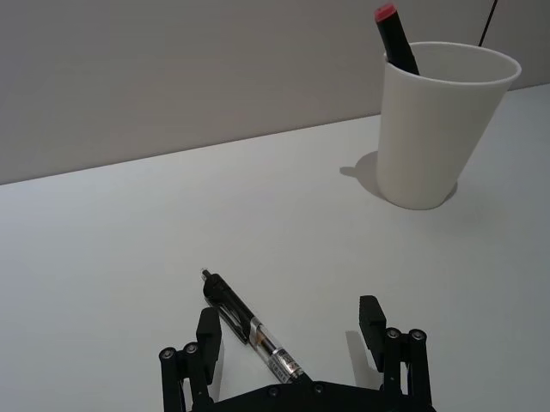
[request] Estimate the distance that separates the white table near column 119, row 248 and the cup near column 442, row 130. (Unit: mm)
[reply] 249 millimeters
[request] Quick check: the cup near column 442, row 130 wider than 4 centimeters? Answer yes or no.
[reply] Yes
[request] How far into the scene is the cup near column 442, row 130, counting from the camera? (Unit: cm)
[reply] 22.8 centimeters
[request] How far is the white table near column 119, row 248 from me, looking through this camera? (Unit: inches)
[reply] 10.2 inches
